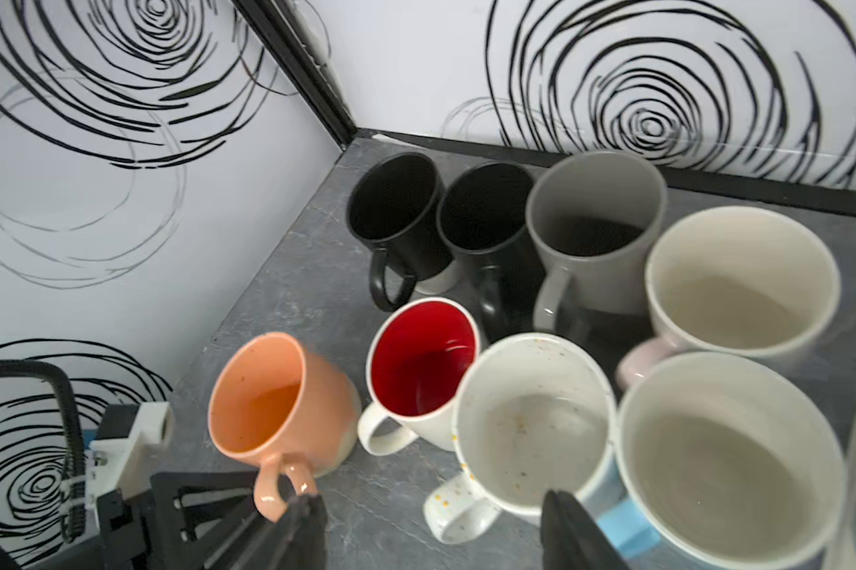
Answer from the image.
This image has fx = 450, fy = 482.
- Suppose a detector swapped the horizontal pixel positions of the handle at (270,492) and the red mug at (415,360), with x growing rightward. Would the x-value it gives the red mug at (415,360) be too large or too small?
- Too small
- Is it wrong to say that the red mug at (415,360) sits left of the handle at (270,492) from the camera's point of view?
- Yes
